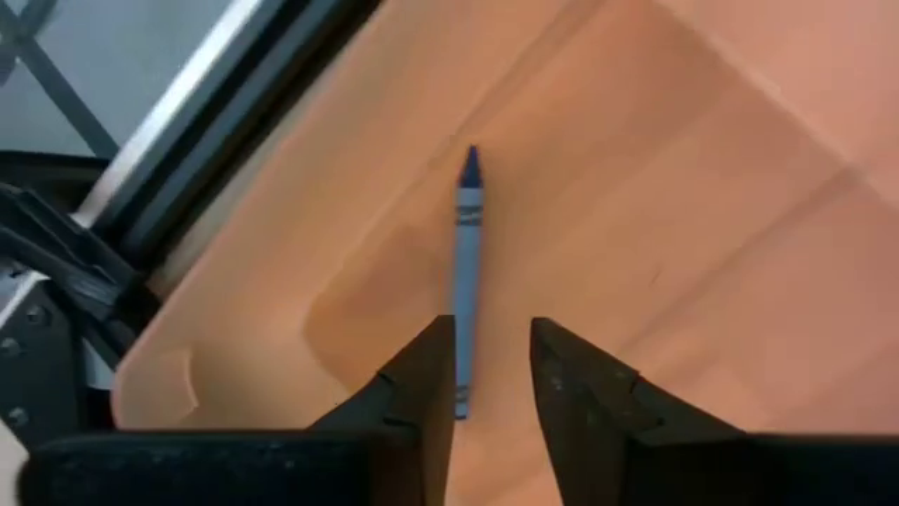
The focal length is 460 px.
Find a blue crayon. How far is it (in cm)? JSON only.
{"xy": [469, 197], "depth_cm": 14.4}
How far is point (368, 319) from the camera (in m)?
0.168
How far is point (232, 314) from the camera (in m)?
0.142
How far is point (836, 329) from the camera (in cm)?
13.4
